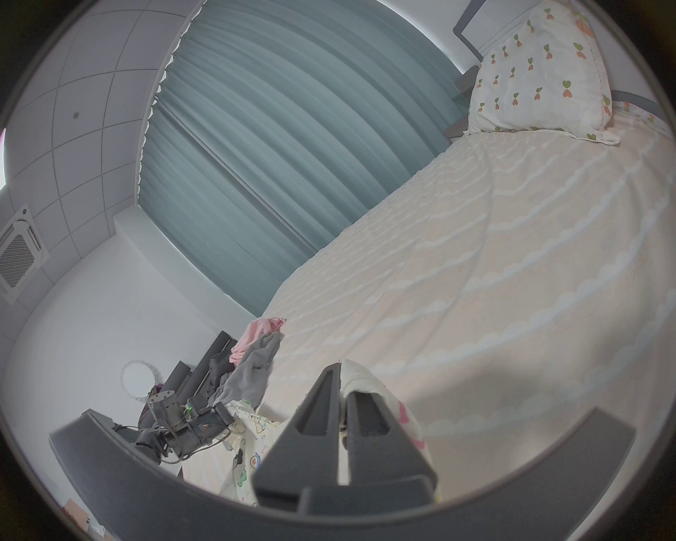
The distance from the camera to the surface at [396, 140] is 97 centimetres.
The distance from the camera to the surface at [416, 386] is 17 centimetres.
The distance from the camera to the surface at [216, 262] is 206 centimetres.
The distance from the camera to the surface at [417, 352] is 20 centimetres.
The distance from the camera to the surface at [316, 206] is 137 centimetres.
The distance from the camera to the surface at [339, 343] is 33 centimetres.
The 3D distance between the surface at [417, 352] and the surface at [385, 211] comes to 65 centimetres.
From the lens, the surface at [385, 211] is about 73 centimetres away.
